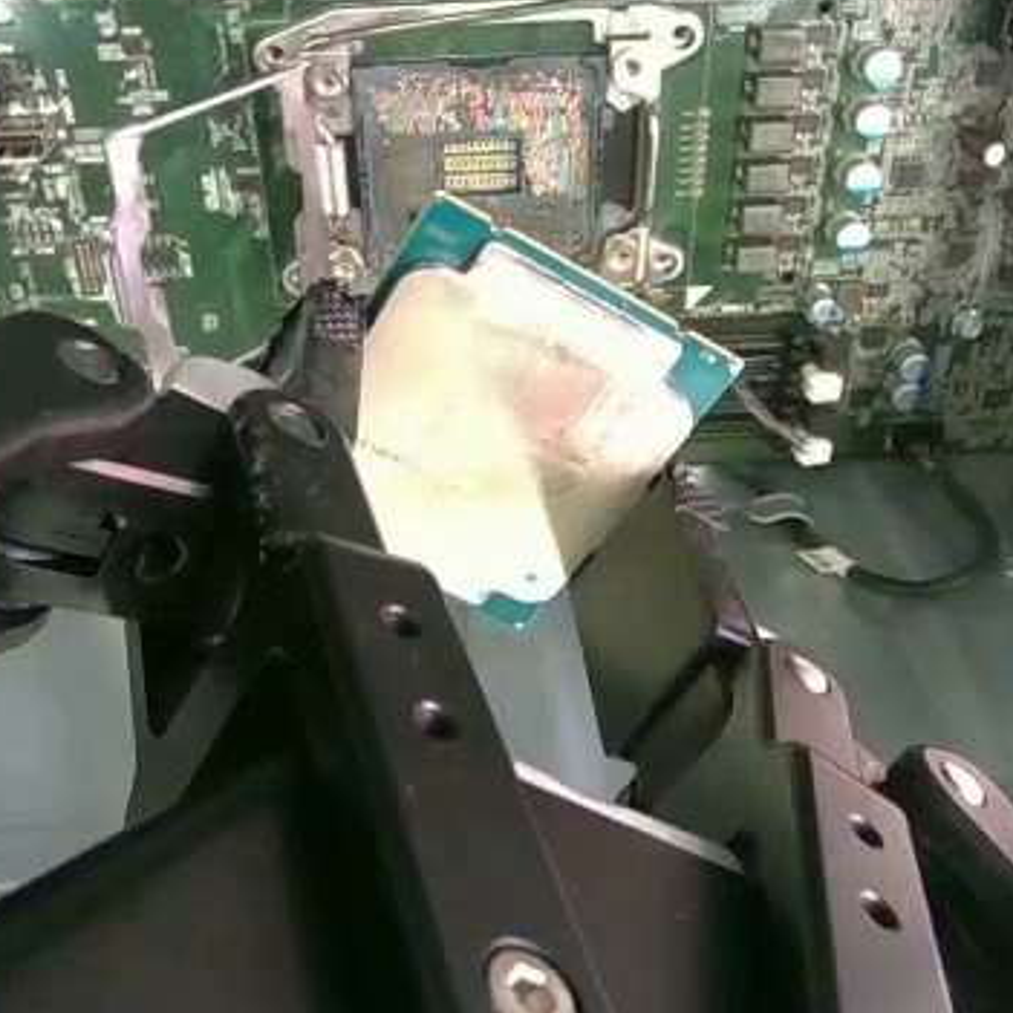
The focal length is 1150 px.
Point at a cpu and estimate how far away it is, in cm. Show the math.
Pixel: (518, 417)
Edges: (365, 342), (637, 500)
Size in the image = √((637 - 365)² + (500 - 342)²) = 315 px
True size ≈ 4.2 cm
Distance = focal length · true size / size in the image = 1150 · 4.2 / 315 = 15.3 cm
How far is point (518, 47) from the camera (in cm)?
26.1
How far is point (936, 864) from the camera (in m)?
0.10
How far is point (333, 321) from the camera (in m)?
0.14
